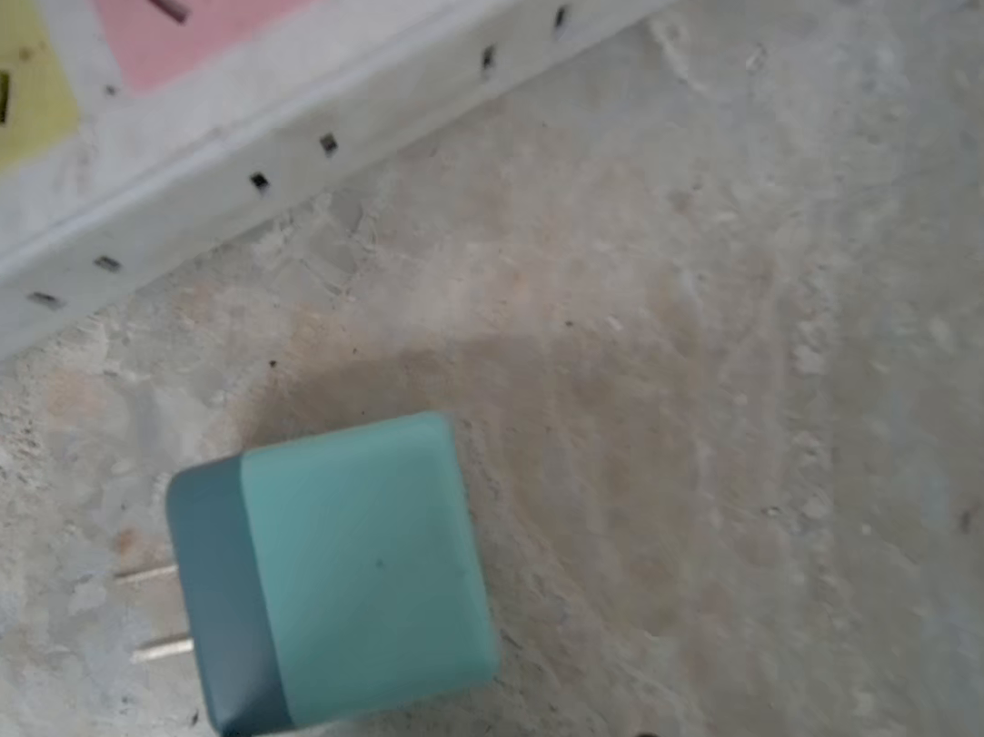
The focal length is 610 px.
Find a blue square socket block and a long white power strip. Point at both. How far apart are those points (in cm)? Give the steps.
Blue square socket block: pixel (319, 531), depth: about 9.4 cm
Long white power strip: pixel (440, 21), depth: about 9.2 cm
Offset in the image plane: about 7.5 cm
Depth offset = 9.4 - 9.2 = 0.2 cm
Distance = sqrt(offset in the image plane^2 + depth offset^2) = sqrt(7.5^2 + 0.2^2) = 7.5 cm
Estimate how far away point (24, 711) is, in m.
0.127
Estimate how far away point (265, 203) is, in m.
0.115
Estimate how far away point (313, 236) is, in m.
0.126
